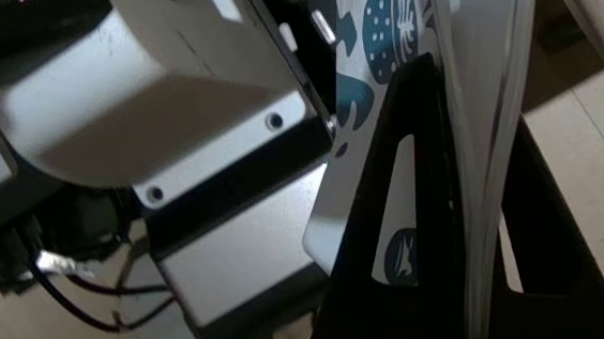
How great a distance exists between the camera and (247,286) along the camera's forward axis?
46.0 centimetres

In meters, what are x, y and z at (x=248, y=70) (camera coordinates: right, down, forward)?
(-0.027, -0.051, 0.353)

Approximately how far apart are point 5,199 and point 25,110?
0.249 m

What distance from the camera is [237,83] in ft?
1.069

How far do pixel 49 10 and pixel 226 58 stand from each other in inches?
4.55

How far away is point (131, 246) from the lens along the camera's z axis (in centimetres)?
52.5

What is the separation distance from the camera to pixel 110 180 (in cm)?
38.1

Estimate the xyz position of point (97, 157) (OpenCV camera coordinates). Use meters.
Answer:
(-0.087, -0.006, 0.311)

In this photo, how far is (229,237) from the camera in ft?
1.517

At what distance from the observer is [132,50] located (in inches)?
9.18

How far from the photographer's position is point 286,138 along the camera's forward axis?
456 millimetres

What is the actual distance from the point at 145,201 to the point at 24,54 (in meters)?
0.275

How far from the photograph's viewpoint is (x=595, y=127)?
1022 mm

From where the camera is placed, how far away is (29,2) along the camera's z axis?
0.706ft

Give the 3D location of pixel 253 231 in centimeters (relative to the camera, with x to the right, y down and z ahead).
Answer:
(-3.1, 3.8, 45.6)
